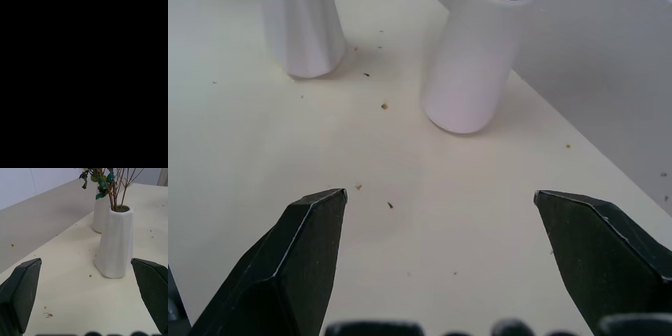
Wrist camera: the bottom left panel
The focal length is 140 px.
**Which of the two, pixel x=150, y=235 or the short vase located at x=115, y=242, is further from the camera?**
Pixel x=150, y=235 sits farther back.

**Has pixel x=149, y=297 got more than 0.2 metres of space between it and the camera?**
No.

